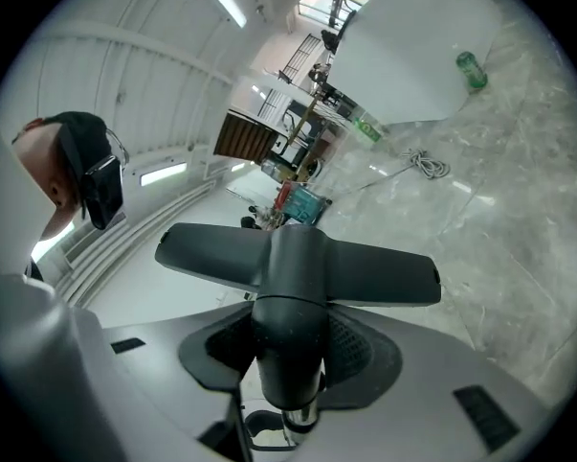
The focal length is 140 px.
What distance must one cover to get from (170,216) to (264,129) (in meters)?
3.442

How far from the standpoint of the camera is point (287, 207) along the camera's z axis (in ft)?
4.039

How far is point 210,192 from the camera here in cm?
429.4

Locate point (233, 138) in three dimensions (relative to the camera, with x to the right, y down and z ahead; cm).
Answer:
(-155.4, -262.3, 358.7)

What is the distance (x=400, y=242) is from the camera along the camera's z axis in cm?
42.5

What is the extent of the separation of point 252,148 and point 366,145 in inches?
157.61

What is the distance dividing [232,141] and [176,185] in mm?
1941

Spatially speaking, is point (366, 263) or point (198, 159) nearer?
point (366, 263)

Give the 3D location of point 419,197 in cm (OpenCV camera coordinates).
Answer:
(47.5, -12.1, 41.2)

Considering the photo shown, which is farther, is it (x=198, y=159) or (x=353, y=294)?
(x=198, y=159)

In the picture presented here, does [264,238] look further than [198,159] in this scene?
No

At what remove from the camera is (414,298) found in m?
0.094

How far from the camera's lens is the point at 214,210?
3.892 meters

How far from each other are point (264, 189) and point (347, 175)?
5.017 metres

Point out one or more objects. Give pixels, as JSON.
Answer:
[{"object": "black nozzle", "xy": [297, 271]}]

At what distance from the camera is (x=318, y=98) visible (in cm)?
187.2

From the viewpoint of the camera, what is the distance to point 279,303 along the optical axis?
87 mm

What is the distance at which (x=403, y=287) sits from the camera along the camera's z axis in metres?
0.097
